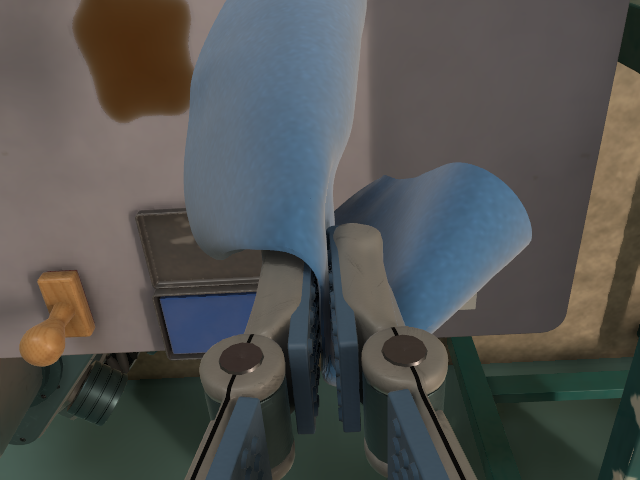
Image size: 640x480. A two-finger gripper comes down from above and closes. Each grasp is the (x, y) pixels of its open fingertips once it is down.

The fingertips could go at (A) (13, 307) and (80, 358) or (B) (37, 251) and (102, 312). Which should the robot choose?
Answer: A

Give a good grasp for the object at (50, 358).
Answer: [[22, 299], [70, 362]]

